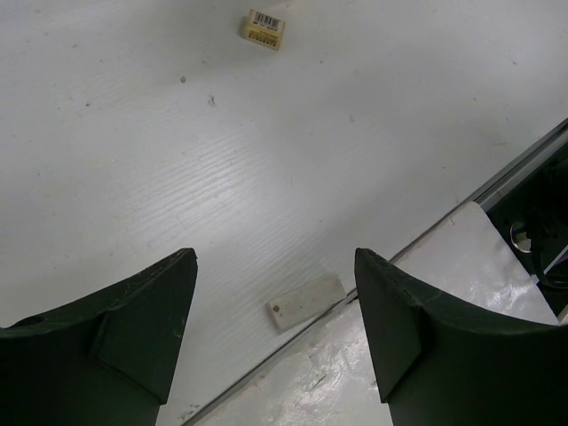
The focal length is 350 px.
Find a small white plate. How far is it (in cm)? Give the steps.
Pixel: (305, 303)
Edge pixels: (272, 319), (342, 284)
Span in pixels = √((342 - 272)² + (319 - 284)²) = 78 px
Real span ≈ 5.6 cm
Depth = focal length · real span / span in pixels = 350 · 5.6 / 78 = 25.1 cm
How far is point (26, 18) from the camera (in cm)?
24.7
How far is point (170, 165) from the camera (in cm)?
24.7
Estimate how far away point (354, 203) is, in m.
0.28
